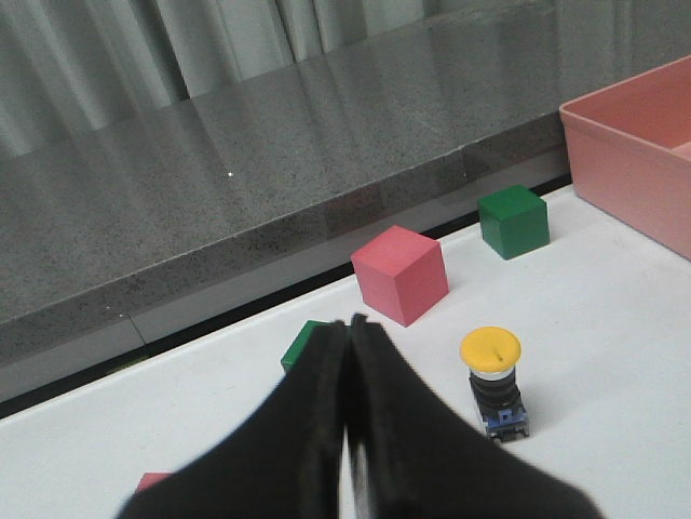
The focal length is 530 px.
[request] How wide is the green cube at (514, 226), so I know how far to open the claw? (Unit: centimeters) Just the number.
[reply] 6.8
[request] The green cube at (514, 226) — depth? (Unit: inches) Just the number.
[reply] 19.8
